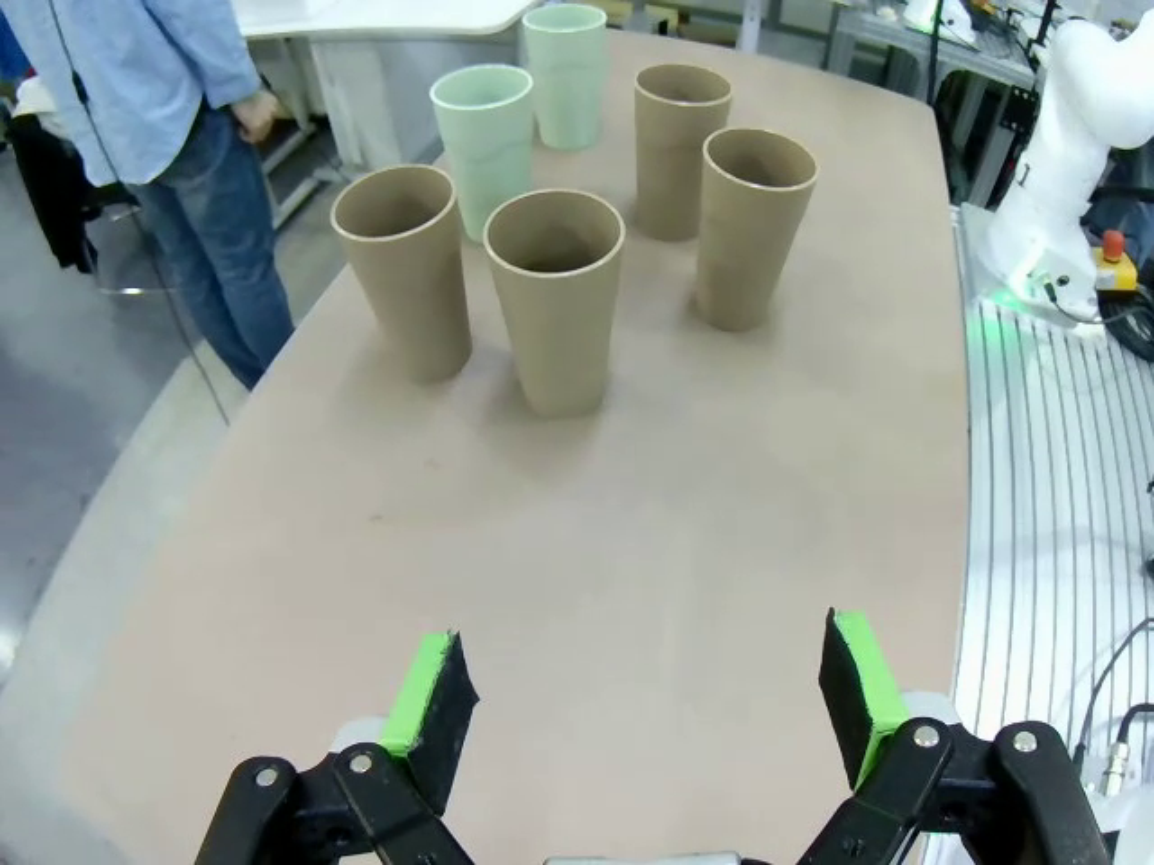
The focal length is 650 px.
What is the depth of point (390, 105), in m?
2.01
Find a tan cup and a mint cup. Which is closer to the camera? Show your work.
Tan cup: pixel (406, 289), depth ~ 43.2 cm
Mint cup: pixel (563, 35), depth ~ 57.8 cm
Depths: 43.2 < 57.8
Closer: tan cup
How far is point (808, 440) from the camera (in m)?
0.49
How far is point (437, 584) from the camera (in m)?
0.43
